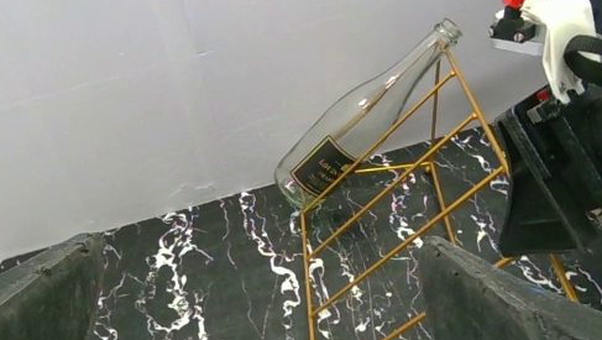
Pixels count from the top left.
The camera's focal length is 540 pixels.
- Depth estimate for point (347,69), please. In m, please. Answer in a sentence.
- The camera is separated from point (347,69) by 0.756 m.
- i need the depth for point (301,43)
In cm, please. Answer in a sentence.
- The range from the camera to point (301,43) is 71.5 cm.
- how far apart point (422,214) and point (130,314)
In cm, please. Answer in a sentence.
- Taking depth into account, point (422,214) and point (130,314) are 40.3 cm apart.
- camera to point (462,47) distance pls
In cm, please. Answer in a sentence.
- The estimated depth of point (462,47) from the camera is 79.1 cm.
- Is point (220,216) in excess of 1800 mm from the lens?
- no
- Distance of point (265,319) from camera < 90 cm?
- yes
